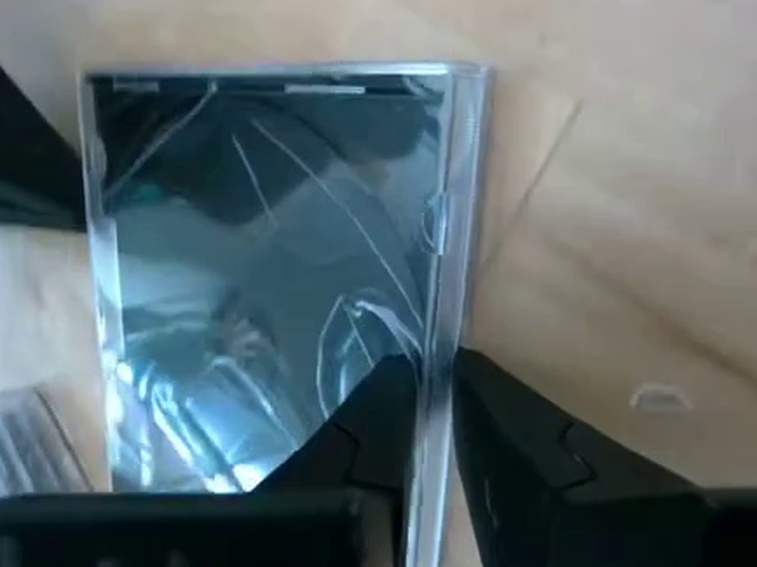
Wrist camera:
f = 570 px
In this image, the depth of the case seen at column 285, row 177 is roughly 13 cm.
You point straight at the case seen at column 285, row 177 after moving 3 cm to the left and 3 cm up.
